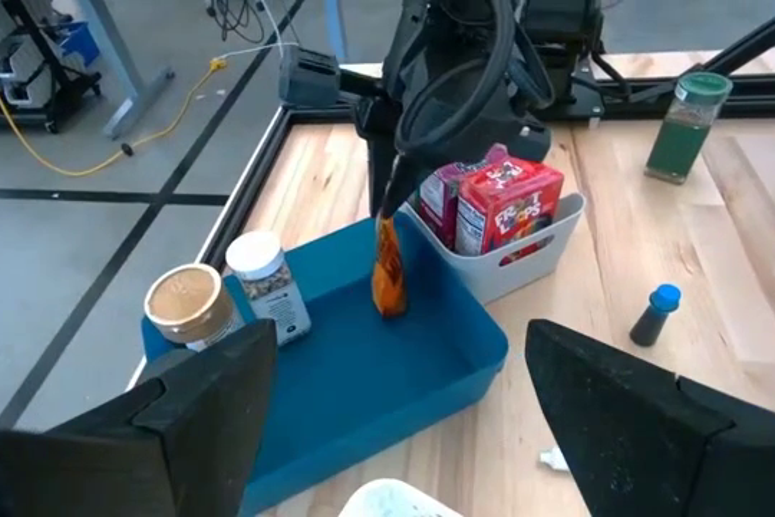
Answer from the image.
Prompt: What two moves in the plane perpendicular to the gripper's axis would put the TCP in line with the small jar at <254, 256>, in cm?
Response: Left: 9.6 cm, down: 6.5 cm.

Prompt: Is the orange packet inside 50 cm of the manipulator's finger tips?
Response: Yes.

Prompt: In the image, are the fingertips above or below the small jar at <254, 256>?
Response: Below.

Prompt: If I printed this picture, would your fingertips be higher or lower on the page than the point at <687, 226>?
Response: Lower.

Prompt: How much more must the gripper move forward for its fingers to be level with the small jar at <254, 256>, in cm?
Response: 25.1 cm.

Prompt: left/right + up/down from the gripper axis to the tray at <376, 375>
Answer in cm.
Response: Right: 0.1 cm, down: 17.5 cm.

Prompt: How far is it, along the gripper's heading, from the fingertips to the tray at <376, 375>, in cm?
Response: 25.1 cm.

